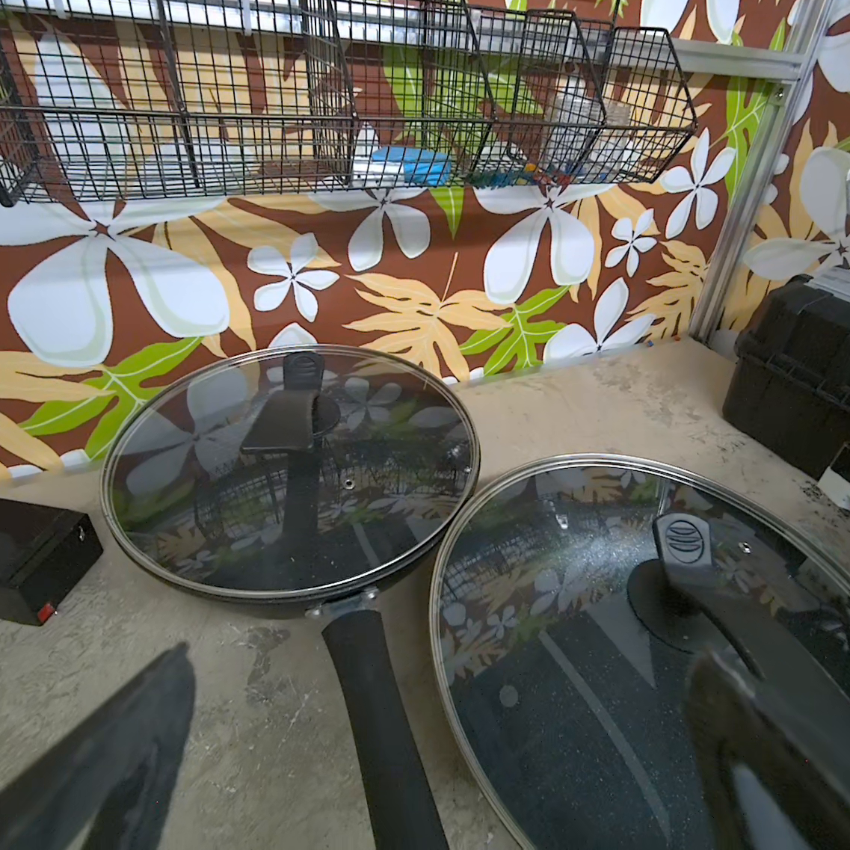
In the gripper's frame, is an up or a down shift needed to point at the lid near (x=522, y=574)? In the gripper's own frame, pointing straight at the lid near (x=522, y=574) requires the gripper to move down.
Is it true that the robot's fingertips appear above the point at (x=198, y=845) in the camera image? Yes.
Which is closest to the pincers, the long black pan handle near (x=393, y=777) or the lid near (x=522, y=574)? I'd say the long black pan handle.
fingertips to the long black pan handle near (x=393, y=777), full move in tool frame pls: Move 2.4 cm left, 16.3 cm down and 6.9 cm forward.
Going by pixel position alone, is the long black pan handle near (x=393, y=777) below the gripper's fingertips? Yes.
